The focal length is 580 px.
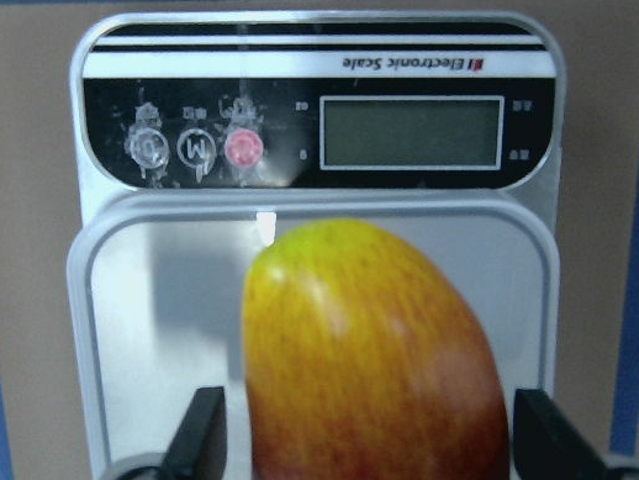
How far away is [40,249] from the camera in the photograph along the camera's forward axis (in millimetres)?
209

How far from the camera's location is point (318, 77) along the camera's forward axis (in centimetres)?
16.8

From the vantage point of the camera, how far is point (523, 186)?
175 mm

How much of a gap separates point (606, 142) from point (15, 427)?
0.808ft

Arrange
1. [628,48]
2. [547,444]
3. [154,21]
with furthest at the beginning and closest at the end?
[628,48], [154,21], [547,444]

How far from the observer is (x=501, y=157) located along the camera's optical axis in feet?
0.57

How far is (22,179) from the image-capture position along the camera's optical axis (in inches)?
7.97

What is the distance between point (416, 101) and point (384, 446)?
97 mm

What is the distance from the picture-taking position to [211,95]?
0.17 metres

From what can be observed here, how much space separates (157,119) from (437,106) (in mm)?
83

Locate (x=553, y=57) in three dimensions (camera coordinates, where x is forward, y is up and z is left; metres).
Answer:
(0.165, 0.053, -0.068)

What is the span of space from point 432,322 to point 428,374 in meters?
0.01

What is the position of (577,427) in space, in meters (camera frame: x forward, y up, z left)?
(0.230, -0.074, -0.102)

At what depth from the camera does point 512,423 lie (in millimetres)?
142

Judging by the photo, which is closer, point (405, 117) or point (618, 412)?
point (405, 117)

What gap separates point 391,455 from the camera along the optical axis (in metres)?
0.12

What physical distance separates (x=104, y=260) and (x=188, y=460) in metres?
0.08

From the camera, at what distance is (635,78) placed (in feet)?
0.63

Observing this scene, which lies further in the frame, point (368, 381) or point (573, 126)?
point (573, 126)

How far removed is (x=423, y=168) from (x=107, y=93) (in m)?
0.10

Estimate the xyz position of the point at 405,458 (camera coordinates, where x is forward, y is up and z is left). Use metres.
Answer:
(0.122, -0.046, -0.018)

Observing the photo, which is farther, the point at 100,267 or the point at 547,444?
the point at 100,267

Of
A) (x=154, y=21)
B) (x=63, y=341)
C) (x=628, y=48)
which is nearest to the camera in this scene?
(x=154, y=21)
